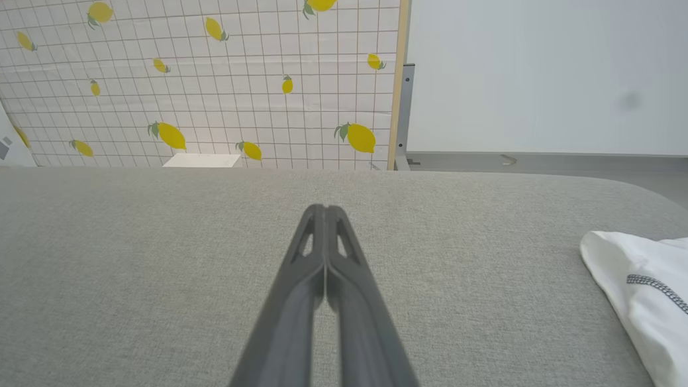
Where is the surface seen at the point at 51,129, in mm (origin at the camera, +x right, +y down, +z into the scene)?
(-978, -214, 987)

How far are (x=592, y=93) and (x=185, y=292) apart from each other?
122.5 centimetres

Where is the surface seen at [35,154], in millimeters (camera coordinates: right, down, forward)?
(-1103, -140, 1046)

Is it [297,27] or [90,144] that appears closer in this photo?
[297,27]

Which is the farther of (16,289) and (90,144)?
(90,144)

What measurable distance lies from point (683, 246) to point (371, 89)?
695 millimetres

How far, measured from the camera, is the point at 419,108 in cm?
107.3

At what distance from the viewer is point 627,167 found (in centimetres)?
115.1

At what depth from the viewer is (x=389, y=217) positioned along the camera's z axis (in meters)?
0.35

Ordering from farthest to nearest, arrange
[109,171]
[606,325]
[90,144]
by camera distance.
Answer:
[90,144] > [109,171] > [606,325]

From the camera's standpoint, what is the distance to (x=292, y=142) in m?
0.97

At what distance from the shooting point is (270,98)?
2.945ft

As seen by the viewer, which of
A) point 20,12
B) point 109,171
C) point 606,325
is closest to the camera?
point 606,325

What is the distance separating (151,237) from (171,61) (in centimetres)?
72.6

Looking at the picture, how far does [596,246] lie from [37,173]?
0.73 m

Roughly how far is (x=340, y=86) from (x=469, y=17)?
16.52 inches

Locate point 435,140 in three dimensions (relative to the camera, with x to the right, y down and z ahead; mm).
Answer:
(308, -180, 1129)

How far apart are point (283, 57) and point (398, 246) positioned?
2.283 feet

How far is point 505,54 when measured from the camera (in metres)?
0.97

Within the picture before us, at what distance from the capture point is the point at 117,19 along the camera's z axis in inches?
31.28

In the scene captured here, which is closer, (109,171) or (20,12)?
(109,171)

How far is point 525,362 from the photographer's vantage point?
0.23m

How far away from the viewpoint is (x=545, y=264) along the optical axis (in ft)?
0.99
